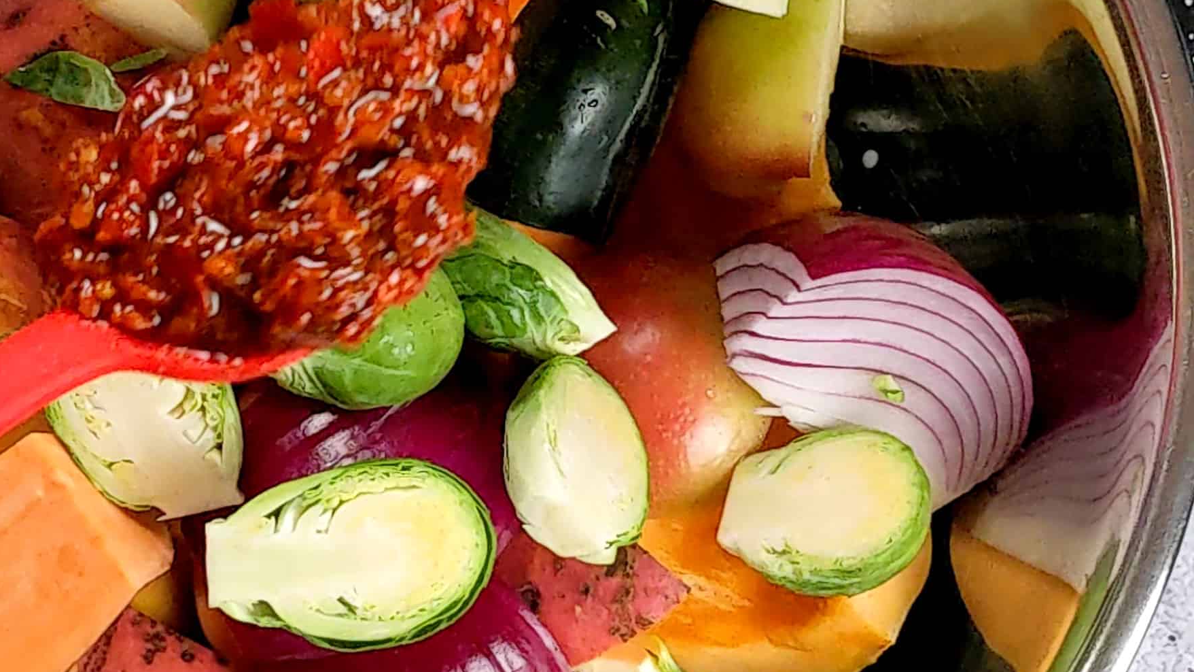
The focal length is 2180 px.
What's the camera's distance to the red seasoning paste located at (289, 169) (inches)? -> ~13.6in.
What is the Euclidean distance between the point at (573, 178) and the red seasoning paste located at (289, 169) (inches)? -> ~2.9in.
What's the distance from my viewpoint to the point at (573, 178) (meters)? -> ~0.402m.
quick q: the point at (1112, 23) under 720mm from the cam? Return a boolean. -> True
